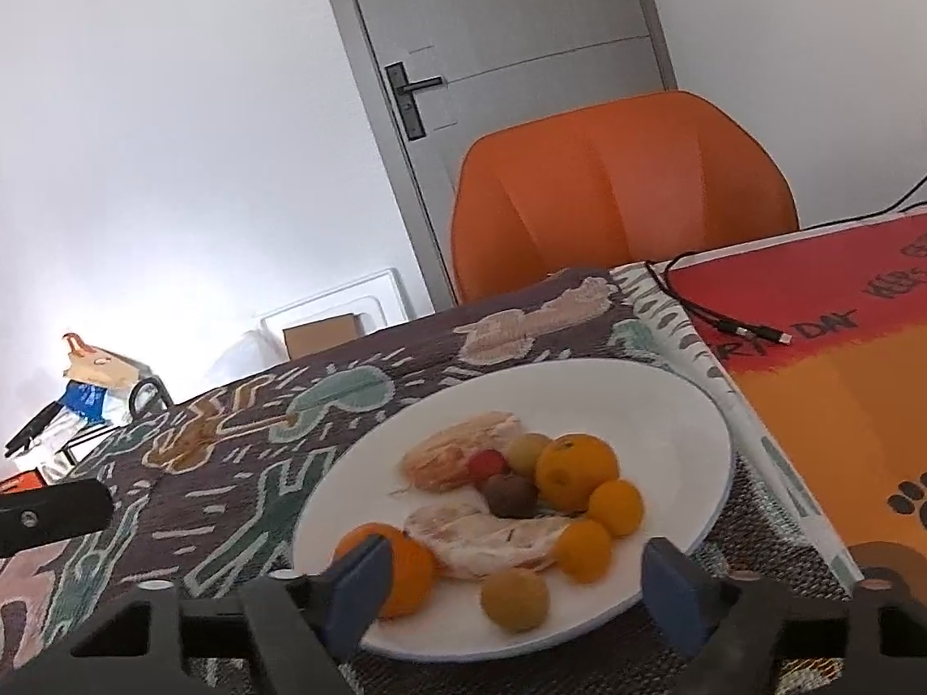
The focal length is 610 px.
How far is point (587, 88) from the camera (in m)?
1.572
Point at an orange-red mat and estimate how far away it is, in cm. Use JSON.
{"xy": [859, 369], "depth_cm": 33.3}
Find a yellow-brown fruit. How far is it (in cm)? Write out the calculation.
Pixel: (514, 599)
Opposite edges: (482, 609), (550, 595)
Apparent span = √((550 − 482)² + (609 − 595)²) = 69 px
True span ≈ 2.7 cm
Depth = focal length × true span ÷ apparent span = 610 × 2.7 ÷ 69 = 23.9 cm
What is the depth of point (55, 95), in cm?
136.9
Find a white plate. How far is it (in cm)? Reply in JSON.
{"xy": [657, 400], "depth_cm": 29.7}
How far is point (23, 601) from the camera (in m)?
0.338
